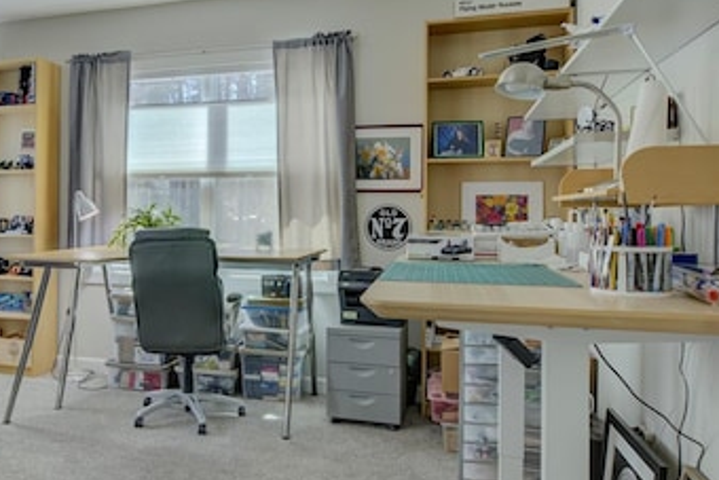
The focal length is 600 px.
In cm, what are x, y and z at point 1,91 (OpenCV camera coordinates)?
(-279, -116, 418)

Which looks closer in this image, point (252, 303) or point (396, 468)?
point (396, 468)

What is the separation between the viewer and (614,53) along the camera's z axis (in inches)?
72.7

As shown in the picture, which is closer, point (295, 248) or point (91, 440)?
point (91, 440)

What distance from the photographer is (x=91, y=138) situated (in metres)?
4.04

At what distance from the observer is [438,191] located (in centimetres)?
383

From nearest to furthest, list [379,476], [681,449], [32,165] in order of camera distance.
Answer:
1. [681,449]
2. [379,476]
3. [32,165]

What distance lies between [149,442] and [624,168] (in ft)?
8.12

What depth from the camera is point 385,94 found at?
3.85 m

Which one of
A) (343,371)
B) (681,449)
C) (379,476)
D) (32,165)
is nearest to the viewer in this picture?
(681,449)

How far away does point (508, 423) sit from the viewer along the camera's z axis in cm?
209

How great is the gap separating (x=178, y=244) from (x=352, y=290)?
1.05 m

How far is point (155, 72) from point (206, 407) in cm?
231

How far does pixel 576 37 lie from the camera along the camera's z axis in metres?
1.56

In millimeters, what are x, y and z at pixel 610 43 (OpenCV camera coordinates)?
(643, -529, 1728)

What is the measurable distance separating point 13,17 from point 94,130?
1.17 metres

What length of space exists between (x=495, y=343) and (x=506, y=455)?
37 centimetres

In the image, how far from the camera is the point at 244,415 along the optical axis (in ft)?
11.1

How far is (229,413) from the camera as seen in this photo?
3414mm

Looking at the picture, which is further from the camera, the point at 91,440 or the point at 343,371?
the point at 343,371

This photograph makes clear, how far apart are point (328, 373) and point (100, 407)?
136 cm

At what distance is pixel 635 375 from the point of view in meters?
2.37

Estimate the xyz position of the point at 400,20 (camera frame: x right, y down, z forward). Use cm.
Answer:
(24, -139, 382)
